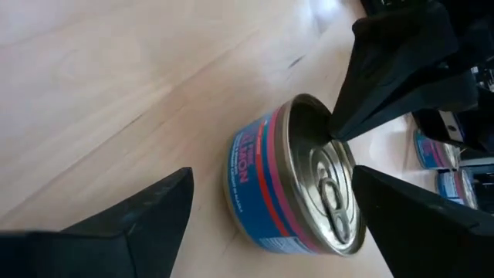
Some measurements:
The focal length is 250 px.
gripper-frame in-plane end effector move to the can seen at column 290, row 198 - 0.01 m right / 0.01 m down
